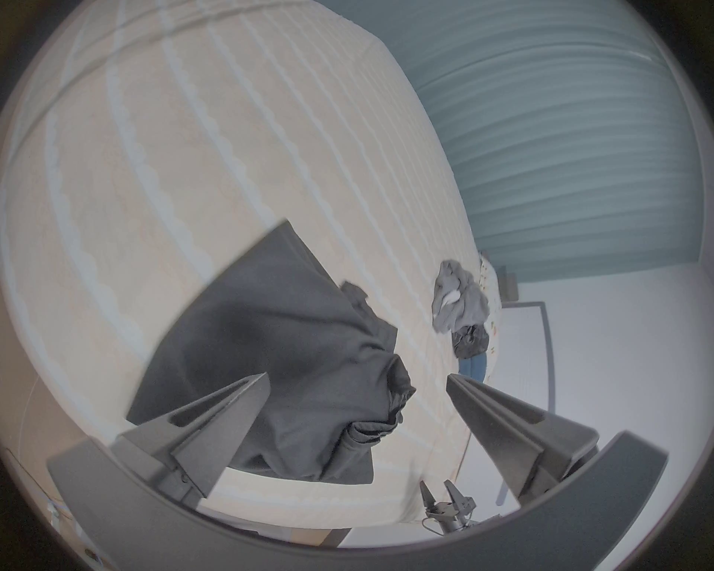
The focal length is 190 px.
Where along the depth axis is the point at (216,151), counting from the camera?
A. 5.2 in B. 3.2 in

A.

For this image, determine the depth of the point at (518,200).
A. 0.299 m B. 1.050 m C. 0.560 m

B.

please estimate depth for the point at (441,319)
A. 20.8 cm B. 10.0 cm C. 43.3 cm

C.

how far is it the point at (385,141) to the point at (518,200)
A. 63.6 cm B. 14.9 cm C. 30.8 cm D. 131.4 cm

D.

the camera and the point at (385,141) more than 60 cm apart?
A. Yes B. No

B.

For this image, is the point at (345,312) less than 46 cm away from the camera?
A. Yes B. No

A.

